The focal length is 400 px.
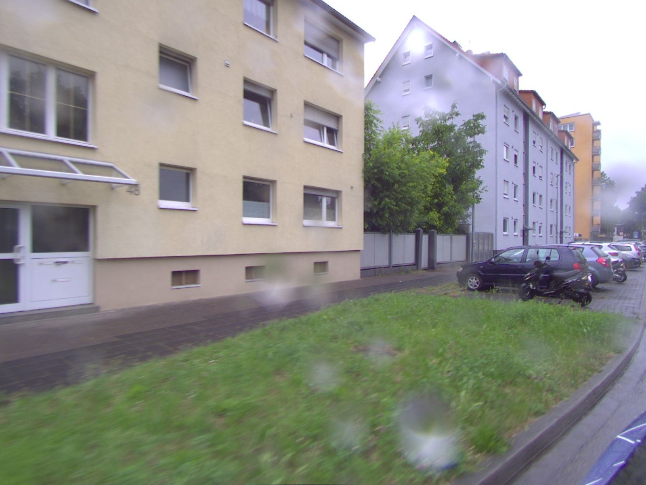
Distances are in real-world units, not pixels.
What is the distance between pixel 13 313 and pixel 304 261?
25.7ft

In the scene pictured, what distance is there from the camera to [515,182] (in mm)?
32518

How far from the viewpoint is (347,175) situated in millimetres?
14594

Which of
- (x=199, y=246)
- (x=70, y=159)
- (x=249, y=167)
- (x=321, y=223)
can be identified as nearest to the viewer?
(x=70, y=159)

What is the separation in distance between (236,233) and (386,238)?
8233 millimetres

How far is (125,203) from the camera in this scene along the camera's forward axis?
8413 millimetres

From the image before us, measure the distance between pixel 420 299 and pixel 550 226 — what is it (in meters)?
40.6

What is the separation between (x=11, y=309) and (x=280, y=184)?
712cm

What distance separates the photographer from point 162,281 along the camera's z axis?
9.14 metres

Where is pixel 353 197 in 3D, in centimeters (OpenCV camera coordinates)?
(114, -161, 1492)

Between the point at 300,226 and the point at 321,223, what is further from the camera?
the point at 321,223

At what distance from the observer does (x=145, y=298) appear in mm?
8859

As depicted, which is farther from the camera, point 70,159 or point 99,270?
point 99,270

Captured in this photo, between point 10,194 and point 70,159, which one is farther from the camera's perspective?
point 70,159

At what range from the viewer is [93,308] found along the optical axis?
25.8 ft

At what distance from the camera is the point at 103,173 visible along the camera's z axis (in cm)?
805

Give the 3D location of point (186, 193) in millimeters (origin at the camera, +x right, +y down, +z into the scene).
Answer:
(-3391, -1177, 9840)

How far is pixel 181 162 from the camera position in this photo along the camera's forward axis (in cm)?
939

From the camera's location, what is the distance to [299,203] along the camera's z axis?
12614mm

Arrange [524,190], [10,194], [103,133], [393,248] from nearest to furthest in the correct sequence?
[10,194]
[103,133]
[393,248]
[524,190]

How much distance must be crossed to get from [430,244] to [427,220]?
218 centimetres

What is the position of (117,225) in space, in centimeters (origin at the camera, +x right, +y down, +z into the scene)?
(-433, -34, 827)

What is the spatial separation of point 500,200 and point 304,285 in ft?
69.7
